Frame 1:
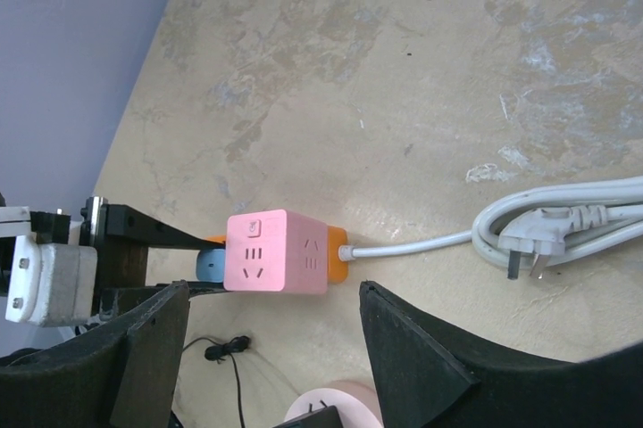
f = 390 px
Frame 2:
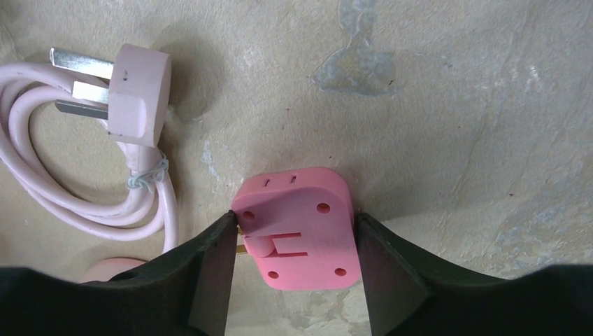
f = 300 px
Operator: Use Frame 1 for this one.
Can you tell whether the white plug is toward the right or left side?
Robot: Right
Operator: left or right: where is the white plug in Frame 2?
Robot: Left
